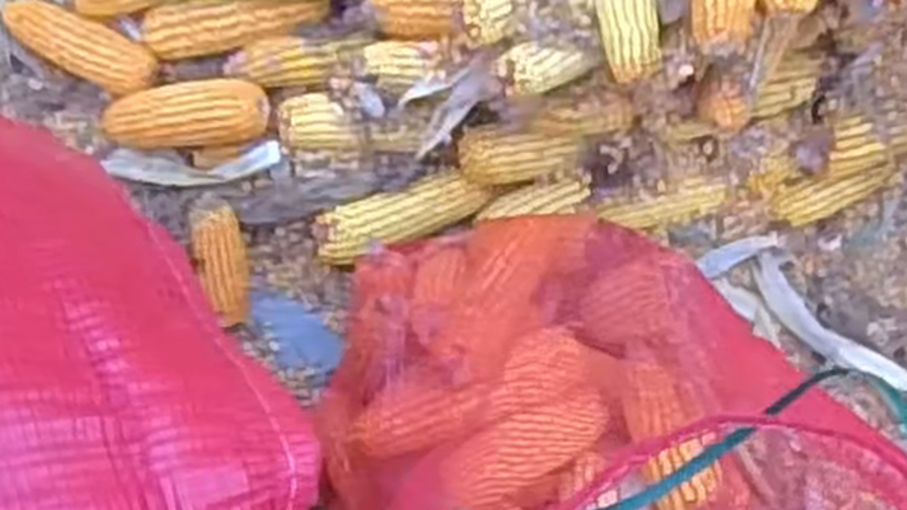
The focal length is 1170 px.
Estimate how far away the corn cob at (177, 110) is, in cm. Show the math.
Endpoints: (103, 119), (270, 111)
True size ≈ 14.9 cm
Size in pixels = √((270 - 103)² + (119 - 111)²) = 167 px
Distance from the camera = focal length × true size / size in pixels = 1170 × 14.9 / 167 = 104.4 cm
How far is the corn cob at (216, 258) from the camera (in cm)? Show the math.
Endpoints: (208, 205), (238, 328)
True size ≈ 11.8 cm
Size in pixels = √((238 - 208)² + (328 - 205)²) = 127 px
Distance from the camera = focal length × true size / size in pixels = 1170 × 11.8 / 127 = 108.7 cm
